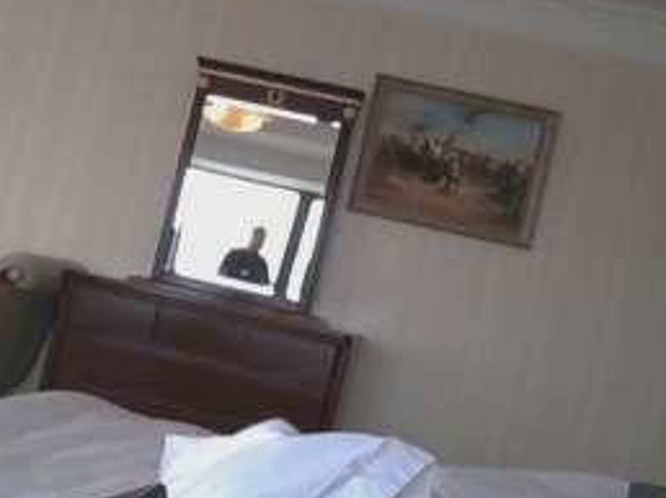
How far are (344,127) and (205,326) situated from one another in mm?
1058

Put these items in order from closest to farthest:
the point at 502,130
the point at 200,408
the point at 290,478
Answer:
the point at 290,478 < the point at 200,408 < the point at 502,130

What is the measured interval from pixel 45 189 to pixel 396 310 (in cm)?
158.8

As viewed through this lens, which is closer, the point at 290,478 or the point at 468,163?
the point at 290,478

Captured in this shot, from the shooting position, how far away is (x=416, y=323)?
13.920 feet

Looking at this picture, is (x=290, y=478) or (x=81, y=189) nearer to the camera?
(x=290, y=478)

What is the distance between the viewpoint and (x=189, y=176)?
4.312 metres

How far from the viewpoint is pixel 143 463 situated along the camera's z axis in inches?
69.41

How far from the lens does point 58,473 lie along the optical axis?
157.9 cm

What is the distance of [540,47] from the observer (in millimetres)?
4279

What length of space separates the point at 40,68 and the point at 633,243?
2629 millimetres

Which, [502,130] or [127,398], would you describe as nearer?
[127,398]

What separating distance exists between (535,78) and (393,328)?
120.5 centimetres

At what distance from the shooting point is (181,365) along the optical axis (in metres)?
3.825

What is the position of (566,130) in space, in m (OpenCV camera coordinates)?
(0.973, -0.495, 4.251)

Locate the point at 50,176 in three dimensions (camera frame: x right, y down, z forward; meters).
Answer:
(-1.213, -0.310, 4.389)

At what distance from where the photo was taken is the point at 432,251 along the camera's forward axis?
425.8 cm

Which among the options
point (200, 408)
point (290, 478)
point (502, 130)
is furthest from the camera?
point (502, 130)

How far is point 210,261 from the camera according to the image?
14.084 ft

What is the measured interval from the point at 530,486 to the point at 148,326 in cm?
249.4

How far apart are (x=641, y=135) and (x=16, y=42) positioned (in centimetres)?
269.1

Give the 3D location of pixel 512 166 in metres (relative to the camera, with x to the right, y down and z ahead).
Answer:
(0.746, -0.344, 4.249)

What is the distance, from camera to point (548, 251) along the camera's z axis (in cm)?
422.4
